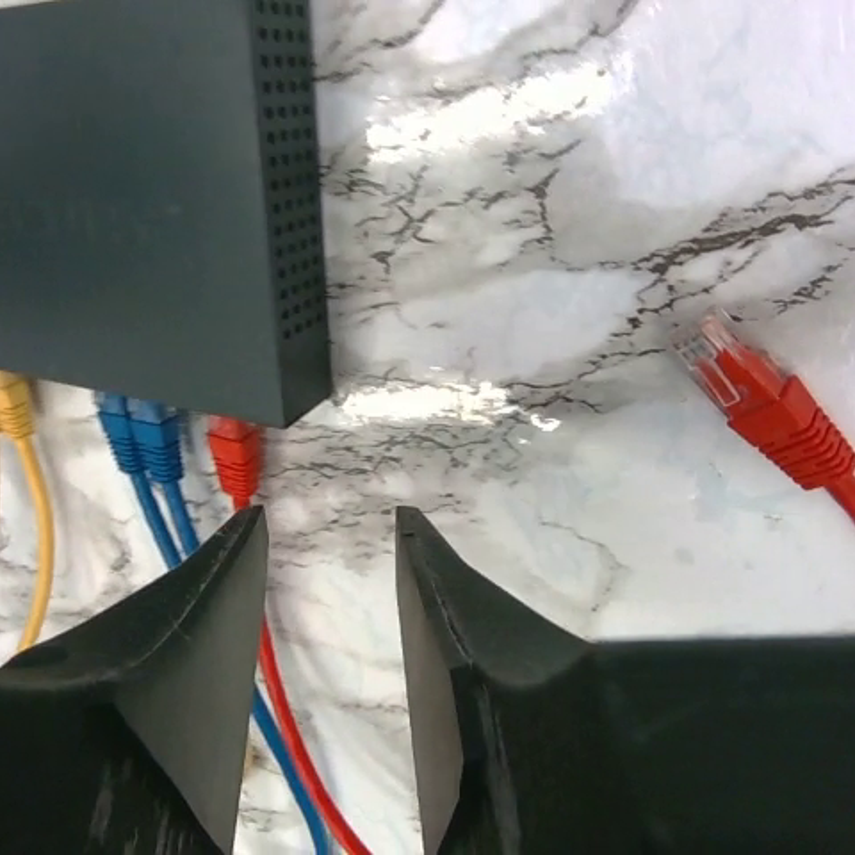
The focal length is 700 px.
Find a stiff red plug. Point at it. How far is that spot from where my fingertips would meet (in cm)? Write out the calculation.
Where the fingertips would meet: at (328, 524), depth ≈ 14.9 cm
Stiff red plug: at (234, 451), depth ≈ 21.0 cm
Ahead = object depth - fingertip depth = 21.0 - 14.9 = 6.1 cm
Right of the fingertips ≈ -3.1 cm
Down from the fingertips ≈ -1.4 cm
Distance = √(ahead² + right² + down²) = √(6.1² + (-3.1)² + (-1.4)²) = 7.0 cm
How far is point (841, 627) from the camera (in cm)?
15.5
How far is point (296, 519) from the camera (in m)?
0.224
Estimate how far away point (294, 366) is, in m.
0.175
